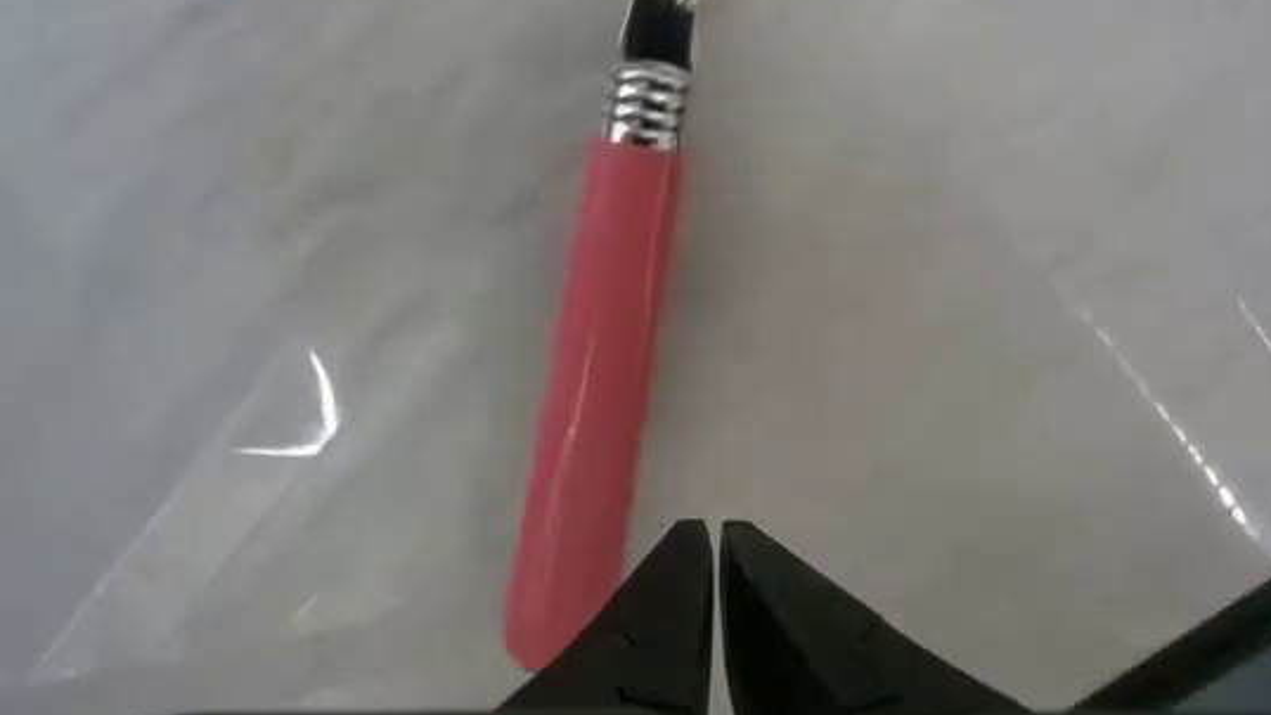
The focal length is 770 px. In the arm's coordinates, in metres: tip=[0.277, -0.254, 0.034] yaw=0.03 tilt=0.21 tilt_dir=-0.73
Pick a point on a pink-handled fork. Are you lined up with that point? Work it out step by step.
Pink-handled fork: pixel (595, 342)
Spot straight below the gripper: (670, 426)
Gap right in the picture: about -0.014 m
Gap up in the picture: about 0.022 m
Picture right, in the arm's axes = (cos(yaw), sin(yaw)) = (cos(0.03), sin(0.03)) = (1.000, 0.030)
Picture up, in the arm's axes = (-sin(yaw), cos(yaw)) = (-0.030, 1.000)
Move = gap right * picture right + gap up * picture up = -0.014 * (1.000, 0.030) + 0.022 * (-0.030, 1.000) = (-0.015, 0.022) m
New position = tip + move = (0.277, -0.254) + (-0.015, 0.022) = (0.262, -0.232) m
Length of the move = sqrt((-0.015)^2 + 0.022^2) = 0.027 m
Lined up (within 0.02 m)? 0.027 >= 0.02, so no
